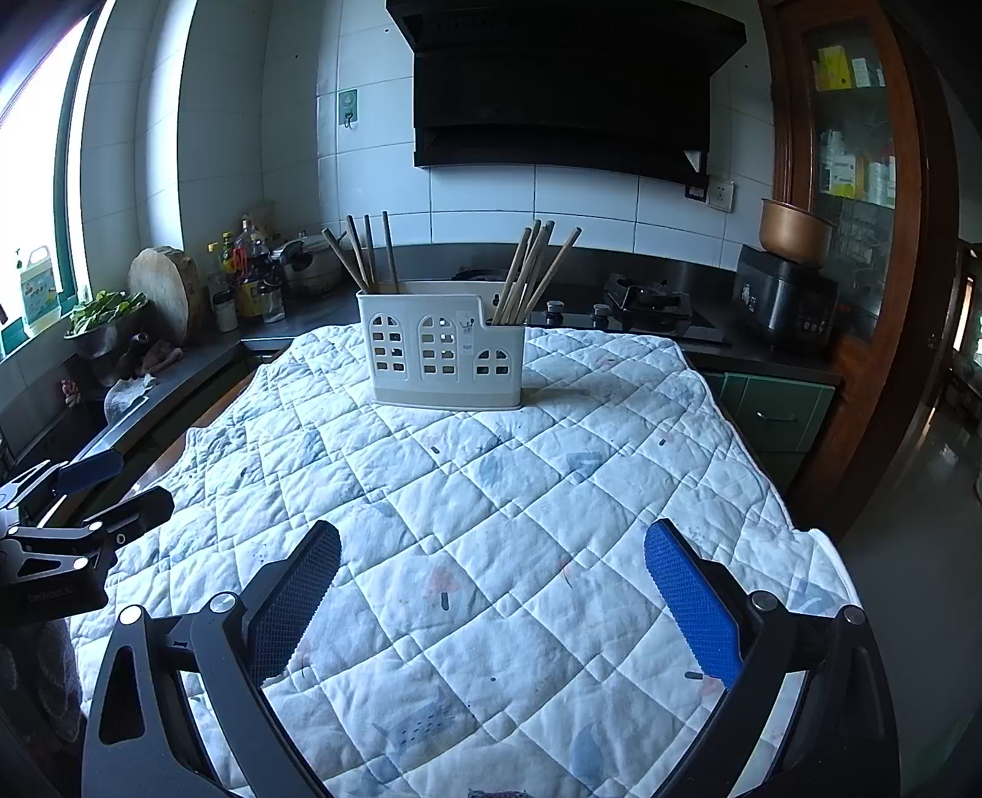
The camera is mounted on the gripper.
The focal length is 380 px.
The estimated width of the white utensil holder is 18.5 centimetres.
The white utensil holder located at (434, 347) lies at a distance from the quilted white cloth located at (492, 638) of about 30.3 centimetres.
